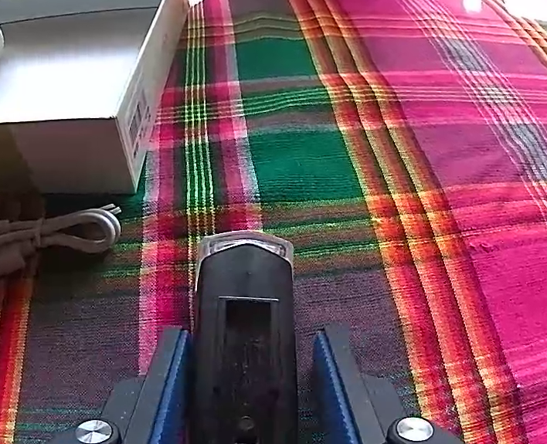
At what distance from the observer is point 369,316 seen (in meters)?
0.136

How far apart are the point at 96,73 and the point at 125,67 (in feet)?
0.048

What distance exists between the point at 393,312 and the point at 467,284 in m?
0.028

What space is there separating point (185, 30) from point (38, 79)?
8.2 centimetres

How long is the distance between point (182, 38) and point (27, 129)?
0.397ft

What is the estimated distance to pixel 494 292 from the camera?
0.141m

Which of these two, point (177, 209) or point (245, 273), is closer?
point (245, 273)

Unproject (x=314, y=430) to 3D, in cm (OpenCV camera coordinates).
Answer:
(1.1, 5.4, 11.5)

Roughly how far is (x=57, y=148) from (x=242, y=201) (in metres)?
0.065

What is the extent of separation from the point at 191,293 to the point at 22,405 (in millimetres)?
61

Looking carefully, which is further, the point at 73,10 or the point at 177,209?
the point at 73,10

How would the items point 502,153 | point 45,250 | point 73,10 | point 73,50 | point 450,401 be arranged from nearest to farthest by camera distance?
point 450,401, point 45,250, point 502,153, point 73,50, point 73,10

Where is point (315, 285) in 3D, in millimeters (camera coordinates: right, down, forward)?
(13, 19, 143)

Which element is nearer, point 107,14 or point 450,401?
point 450,401

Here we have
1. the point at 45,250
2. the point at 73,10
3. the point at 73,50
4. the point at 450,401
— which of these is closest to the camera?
the point at 450,401

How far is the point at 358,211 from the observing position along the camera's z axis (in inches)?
6.33

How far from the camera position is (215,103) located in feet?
0.645

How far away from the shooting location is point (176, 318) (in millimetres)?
135

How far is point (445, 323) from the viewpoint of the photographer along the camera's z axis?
0.134 metres

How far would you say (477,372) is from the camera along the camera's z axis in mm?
124

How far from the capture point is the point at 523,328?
0.435 ft

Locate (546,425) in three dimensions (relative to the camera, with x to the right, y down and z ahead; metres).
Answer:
(0.080, 0.059, 0.112)

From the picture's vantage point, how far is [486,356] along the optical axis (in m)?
0.127
